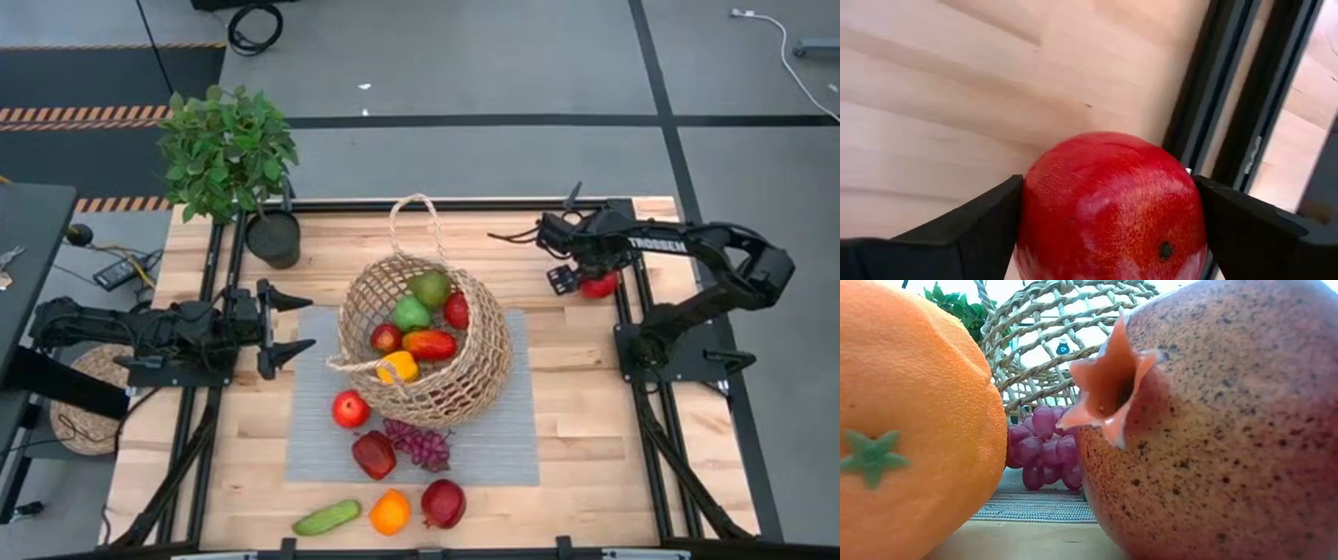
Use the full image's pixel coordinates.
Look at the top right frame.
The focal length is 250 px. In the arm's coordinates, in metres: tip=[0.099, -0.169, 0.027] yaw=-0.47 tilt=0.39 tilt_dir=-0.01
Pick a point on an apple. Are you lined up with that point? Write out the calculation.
Apple: pixel (1108, 206)
Going straight down, the gripper lands at: (1111, 185)
Offset right in the image ≈ -0.015 m
Offset up in the image ≈ 0.006 m (as if seen from straight overhead; perspective puts the point's pixel below the landing spot)
Image right, in the arm's axes = (cos(yaw), sin(yaw)) = (cos(-0.47), sin(-0.47)) = (0.892, -0.453)
Image up, in the arm's axes = (-sin(yaw), cos(yaw)) = (0.453, 0.892)
Move = offset right × image right + offset up × image up = -0.015 × (0.892, -0.453) + 0.006 × (0.453, 0.892) = (-0.011, 0.012) m
Target = tip + move = (0.099, -0.169) + (-0.011, 0.012) = (0.088, -0.157) m
Length of the move = √((-0.011)² + 0.012²) = 0.016 m
Lined up (within 0.02 m)? 0.016 < 0.02, so yes
